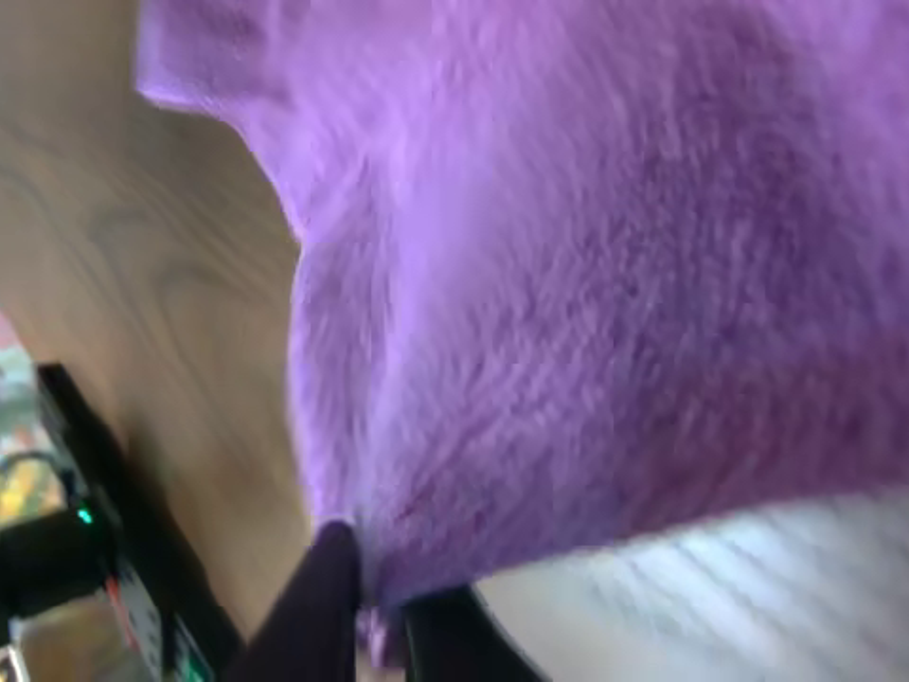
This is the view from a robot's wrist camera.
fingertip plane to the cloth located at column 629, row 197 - 4.5 centimeters
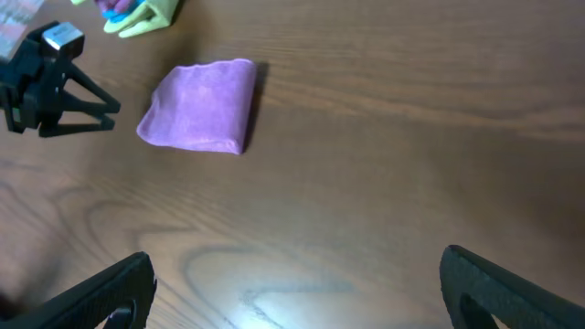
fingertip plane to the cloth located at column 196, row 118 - 29.9 centimeters
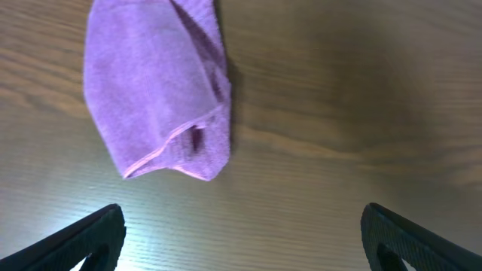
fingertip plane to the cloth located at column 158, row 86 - 15.5 centimeters
